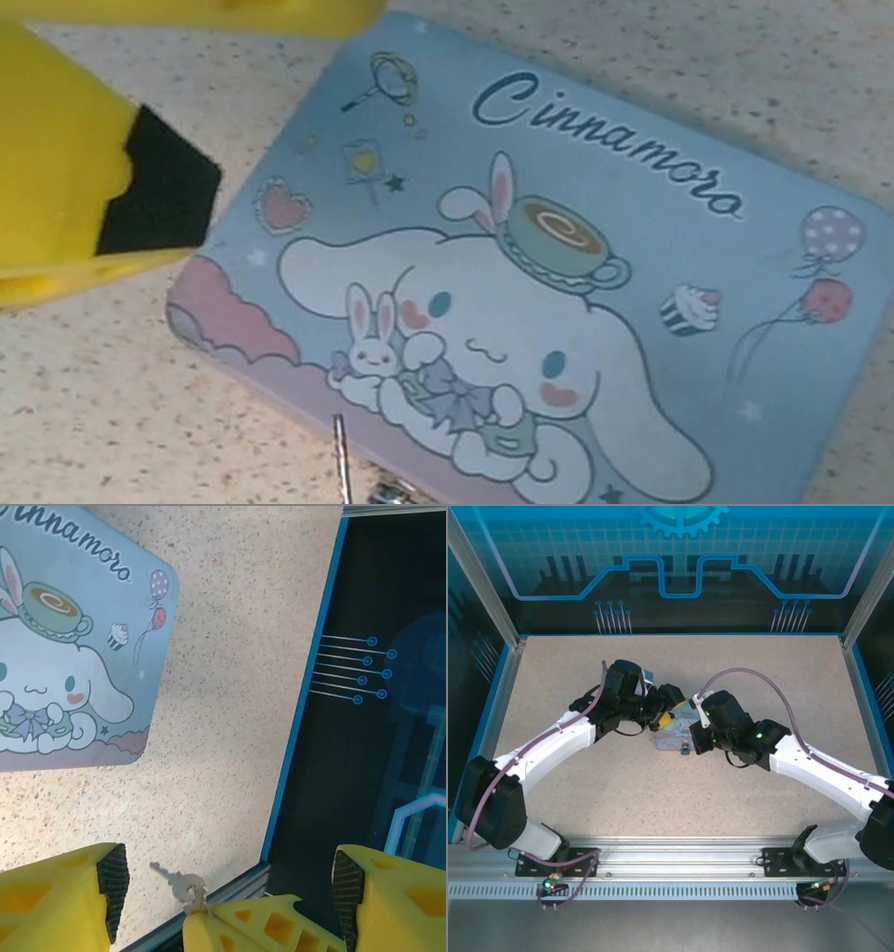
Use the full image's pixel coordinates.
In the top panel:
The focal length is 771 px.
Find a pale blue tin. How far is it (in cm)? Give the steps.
Position in the image: (602, 339)
Opposite edges: (235, 197), (825, 445)
Size in pixels = sqrt((825 - 235)^2 + (445 - 197)^2) = 640 px
Real size ≈ 17.3 cm
Depth = focal length * real size / size in pixels = 771 * 17.3 / 640 = 20.8 cm
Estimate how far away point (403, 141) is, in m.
0.233
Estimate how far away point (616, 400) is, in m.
0.199
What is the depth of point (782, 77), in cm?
30.6
